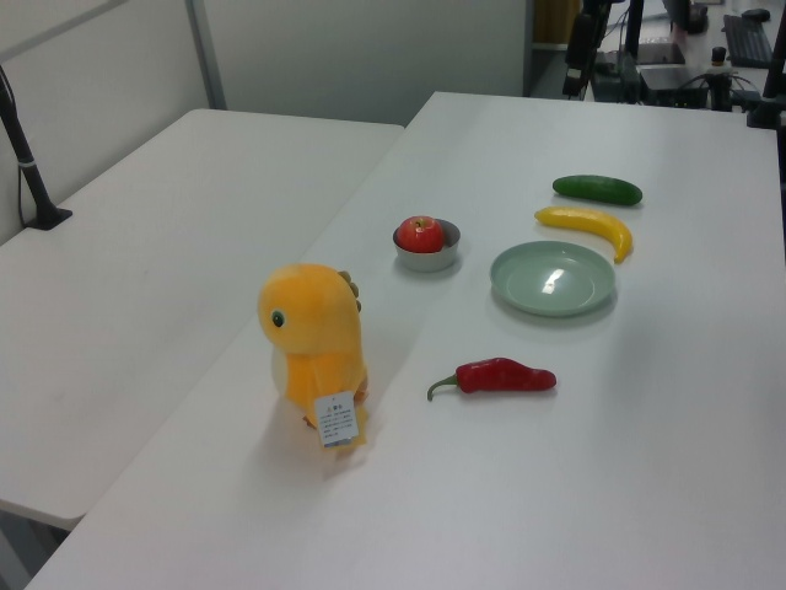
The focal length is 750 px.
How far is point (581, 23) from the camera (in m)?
0.910
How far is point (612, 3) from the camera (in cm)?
92.0
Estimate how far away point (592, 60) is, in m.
1.035
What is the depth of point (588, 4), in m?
0.924
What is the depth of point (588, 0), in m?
0.922
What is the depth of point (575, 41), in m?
0.920
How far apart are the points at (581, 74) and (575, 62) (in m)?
0.033
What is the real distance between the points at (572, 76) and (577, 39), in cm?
5.3
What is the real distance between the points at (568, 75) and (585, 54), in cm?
4.2
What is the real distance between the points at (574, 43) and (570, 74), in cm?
4.5
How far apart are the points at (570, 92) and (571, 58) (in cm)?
5.1
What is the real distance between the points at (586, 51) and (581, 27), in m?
0.028
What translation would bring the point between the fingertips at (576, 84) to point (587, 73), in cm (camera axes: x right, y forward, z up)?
2.3, 2.9, 2.4
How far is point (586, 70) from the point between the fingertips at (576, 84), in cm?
4.4
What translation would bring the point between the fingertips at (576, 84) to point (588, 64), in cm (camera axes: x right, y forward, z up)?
2.3, 2.3, 3.4
